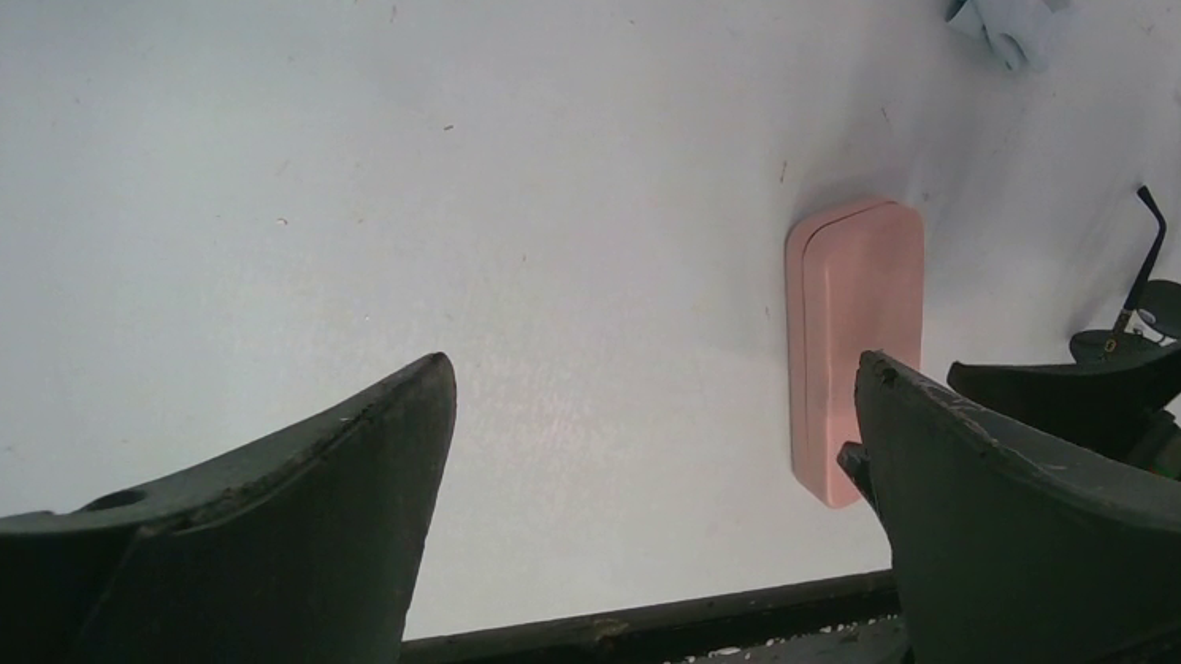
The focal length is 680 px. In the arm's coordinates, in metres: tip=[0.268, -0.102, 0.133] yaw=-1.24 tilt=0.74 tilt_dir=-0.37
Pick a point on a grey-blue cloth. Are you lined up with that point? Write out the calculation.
Grey-blue cloth: at (1001, 13)
Going straight down, the gripper lands at: (482, 238)
Offset right in the image ≈ 0.254 m
Offset up in the image ≈ 0.082 m
Image right, in the arm's axes = (cos(yaw), sin(yaw)) = (cos(-1.24), sin(-1.24)) = (0.325, -0.946)
Image up, in the arm's axes = (-sin(yaw), cos(yaw)) = (0.946, 0.325)
Move = offset right * image right + offset up * image up = 0.254 * (0.325, -0.946) + 0.082 * (0.946, 0.325) = (0.160, -0.214) m
Target = tip + move = (0.268, -0.102) + (0.160, -0.214) = (0.428, -0.316) m
Length of the move = sqrt(0.160^2 + (-0.214)^2) = 0.267 m
Lined up (within 0.02 m)? 0.267 >= 0.02, so no
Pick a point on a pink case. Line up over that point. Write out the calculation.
Pink case: at (856, 244)
Going straight down, the gripper lands at: (482, 238)
Offset right in the image ≈ 0.160 m
Offset up in the image ≈ -0.019 m
Image right, in the arm's axes = (cos(yaw), sin(yaw)) = (cos(-1.24), sin(-1.24)) = (0.325, -0.946)
Image up, in the arm's axes = (-sin(yaw), cos(yaw)) = (0.946, 0.325)
Move = offset right * image right + offset up * image up = 0.160 * (0.325, -0.946) + (-0.019) * (0.946, 0.325) = (0.034, -0.158) m
Target = tip + move = (0.268, -0.102) + (0.034, -0.158) = (0.302, -0.260) m
Length of the move = sqrt(0.034^2 + (-0.158)^2) = 0.162 m
Lined up to begin with (within 0.02 m)? 0.162 >= 0.02, so no
